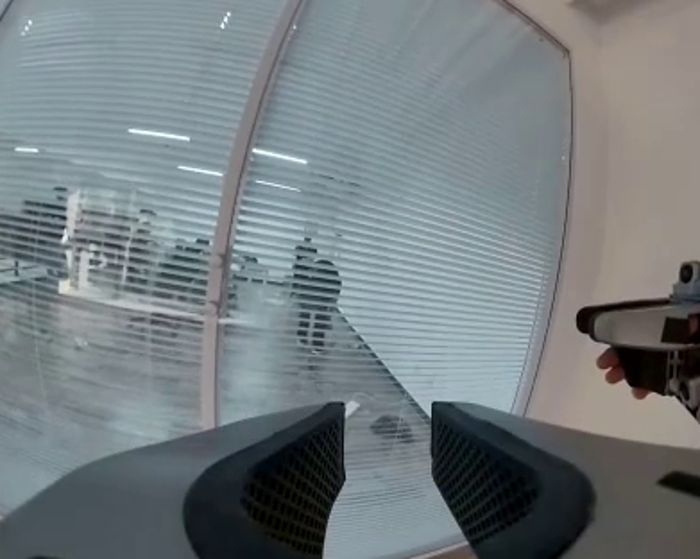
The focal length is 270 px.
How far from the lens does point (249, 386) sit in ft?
2.12

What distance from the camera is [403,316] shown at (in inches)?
28.45

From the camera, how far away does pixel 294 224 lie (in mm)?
640

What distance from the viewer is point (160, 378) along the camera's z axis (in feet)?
1.92

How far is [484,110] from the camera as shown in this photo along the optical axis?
711 millimetres

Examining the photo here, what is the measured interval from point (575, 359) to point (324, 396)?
1.06 meters

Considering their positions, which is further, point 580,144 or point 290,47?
point 580,144

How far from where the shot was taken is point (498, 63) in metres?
0.70

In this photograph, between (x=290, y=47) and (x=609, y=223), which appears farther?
(x=609, y=223)

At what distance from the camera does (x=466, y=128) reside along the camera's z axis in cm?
70.6

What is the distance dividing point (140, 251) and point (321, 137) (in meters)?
0.50

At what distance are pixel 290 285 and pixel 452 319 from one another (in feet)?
1.53

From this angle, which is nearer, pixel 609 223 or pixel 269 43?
pixel 269 43

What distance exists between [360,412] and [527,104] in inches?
46.51

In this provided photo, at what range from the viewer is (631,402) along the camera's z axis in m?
0.68

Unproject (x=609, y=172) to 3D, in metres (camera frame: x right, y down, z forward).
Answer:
(1.170, -0.497, 0.848)

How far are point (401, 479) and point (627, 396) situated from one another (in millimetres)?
954

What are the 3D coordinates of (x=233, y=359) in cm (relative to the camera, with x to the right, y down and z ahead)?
(-28.4, 19.2, 63.2)

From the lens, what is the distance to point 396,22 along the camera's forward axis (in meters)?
0.62

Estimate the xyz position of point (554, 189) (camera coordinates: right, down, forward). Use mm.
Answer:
(749, -342, 802)

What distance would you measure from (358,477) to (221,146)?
98.1 cm
